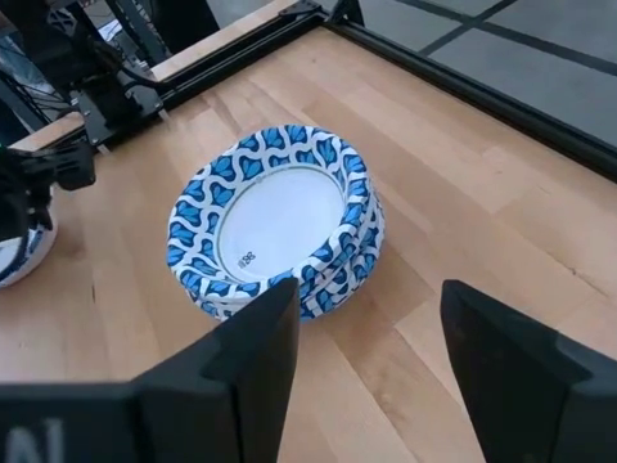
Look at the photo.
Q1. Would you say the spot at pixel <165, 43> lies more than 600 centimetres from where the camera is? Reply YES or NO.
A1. NO.

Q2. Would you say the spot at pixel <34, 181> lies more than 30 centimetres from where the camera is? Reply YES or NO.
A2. YES.

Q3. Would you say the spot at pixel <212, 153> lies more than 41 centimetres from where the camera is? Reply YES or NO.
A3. YES.

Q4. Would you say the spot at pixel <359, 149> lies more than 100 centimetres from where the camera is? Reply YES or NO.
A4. NO.

